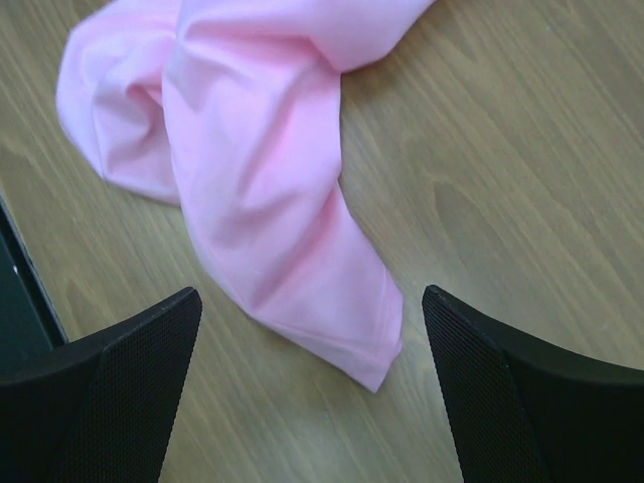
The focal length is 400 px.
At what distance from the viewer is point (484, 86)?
0.259 m

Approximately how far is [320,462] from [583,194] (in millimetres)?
234

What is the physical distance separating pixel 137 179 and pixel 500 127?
23.5 centimetres

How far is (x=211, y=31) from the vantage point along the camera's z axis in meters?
0.193

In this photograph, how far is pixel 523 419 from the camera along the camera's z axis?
75mm

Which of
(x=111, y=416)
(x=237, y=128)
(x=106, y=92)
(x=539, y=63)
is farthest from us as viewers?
(x=539, y=63)

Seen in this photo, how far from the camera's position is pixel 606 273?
24.3 cm

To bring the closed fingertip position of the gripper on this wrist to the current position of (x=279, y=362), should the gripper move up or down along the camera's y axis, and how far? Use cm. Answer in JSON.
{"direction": "down", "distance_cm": 5.4}

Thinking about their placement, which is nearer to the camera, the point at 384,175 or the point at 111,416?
the point at 111,416

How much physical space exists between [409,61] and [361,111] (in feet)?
0.153

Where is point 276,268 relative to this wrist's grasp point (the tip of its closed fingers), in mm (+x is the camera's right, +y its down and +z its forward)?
(-20, -7, 63)

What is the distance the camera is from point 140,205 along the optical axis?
26.0cm

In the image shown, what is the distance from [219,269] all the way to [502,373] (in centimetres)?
16.1

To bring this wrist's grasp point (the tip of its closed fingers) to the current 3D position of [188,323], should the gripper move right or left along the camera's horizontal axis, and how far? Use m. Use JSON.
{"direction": "left", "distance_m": 0.041}

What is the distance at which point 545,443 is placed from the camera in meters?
0.067

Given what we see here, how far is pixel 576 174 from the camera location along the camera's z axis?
25.0 cm

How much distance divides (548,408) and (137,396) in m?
0.093

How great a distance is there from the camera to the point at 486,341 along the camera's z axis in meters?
0.092

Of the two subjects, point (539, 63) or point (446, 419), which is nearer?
point (446, 419)

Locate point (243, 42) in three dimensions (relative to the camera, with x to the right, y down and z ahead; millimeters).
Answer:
(-42, -102, 199)

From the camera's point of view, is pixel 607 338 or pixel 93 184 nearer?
pixel 607 338

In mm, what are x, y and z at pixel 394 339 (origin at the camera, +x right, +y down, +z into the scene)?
(41, 56, 229)

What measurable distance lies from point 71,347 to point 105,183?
0.202 m

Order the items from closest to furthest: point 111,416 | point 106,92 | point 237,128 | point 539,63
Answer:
point 111,416 → point 237,128 → point 106,92 → point 539,63

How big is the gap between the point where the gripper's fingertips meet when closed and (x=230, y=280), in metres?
0.077

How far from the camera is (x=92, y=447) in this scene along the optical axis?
0.269 ft

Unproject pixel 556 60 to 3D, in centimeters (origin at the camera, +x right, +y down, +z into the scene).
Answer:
(15.4, -12.1, 25.9)
